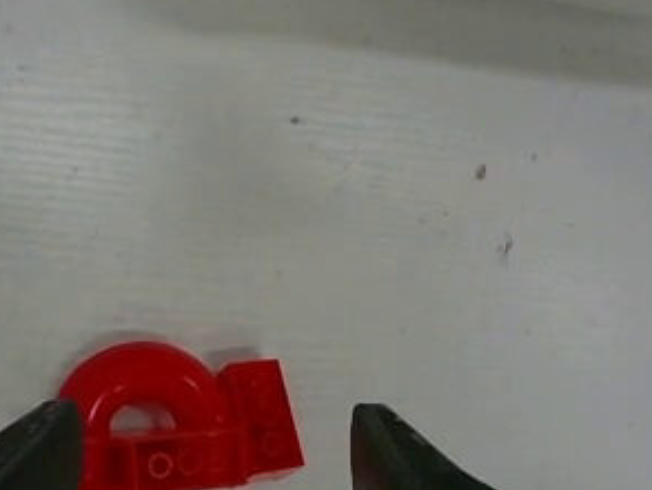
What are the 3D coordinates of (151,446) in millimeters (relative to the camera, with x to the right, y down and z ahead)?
(-44, 51, 215)

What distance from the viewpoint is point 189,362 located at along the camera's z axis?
231mm

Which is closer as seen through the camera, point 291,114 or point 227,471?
point 227,471

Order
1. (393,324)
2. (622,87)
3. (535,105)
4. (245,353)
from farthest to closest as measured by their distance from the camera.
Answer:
(622,87), (535,105), (393,324), (245,353)

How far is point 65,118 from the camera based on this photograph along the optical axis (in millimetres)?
231

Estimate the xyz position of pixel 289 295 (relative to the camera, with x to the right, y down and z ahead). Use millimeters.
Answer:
(-11, 15, 259)

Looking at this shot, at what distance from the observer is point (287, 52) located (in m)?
0.267

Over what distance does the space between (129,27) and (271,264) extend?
0.255 ft

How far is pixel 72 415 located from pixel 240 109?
0.451 ft

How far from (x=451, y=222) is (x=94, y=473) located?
14.3 cm

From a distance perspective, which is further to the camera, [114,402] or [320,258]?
[320,258]

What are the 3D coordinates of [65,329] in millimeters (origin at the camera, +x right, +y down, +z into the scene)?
(-69, 22, 225)

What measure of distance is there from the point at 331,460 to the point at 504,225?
10.1 cm

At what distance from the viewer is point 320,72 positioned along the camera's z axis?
272mm

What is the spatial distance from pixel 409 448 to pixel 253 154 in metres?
0.156

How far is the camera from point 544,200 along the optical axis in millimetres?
311

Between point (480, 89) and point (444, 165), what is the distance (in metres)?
0.031

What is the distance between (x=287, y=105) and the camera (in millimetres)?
265

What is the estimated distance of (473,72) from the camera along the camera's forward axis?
301 millimetres

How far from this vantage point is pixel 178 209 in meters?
0.244

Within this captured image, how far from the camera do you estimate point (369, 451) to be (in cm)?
12.4

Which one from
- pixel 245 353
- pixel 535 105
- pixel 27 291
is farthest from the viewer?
pixel 535 105

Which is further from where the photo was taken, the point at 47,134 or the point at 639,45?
the point at 639,45
